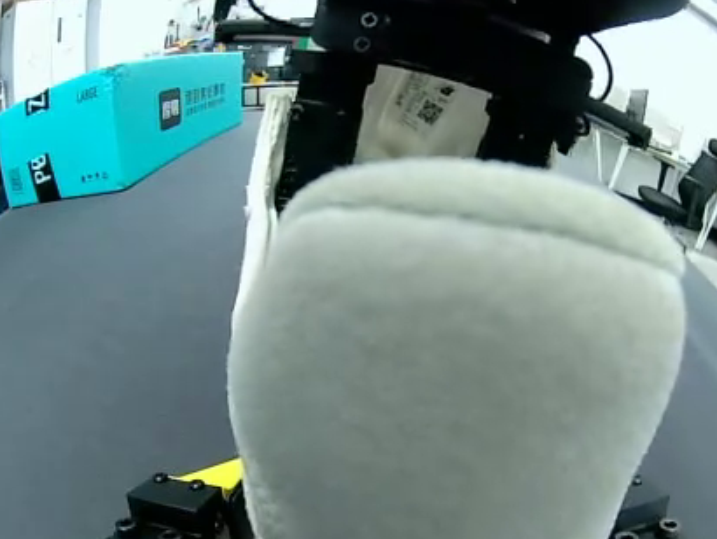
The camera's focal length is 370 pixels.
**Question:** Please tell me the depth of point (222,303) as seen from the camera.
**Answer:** ~8.1 in

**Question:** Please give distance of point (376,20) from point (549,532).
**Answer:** ~4.7 in

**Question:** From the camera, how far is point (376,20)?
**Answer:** ~3.3 in

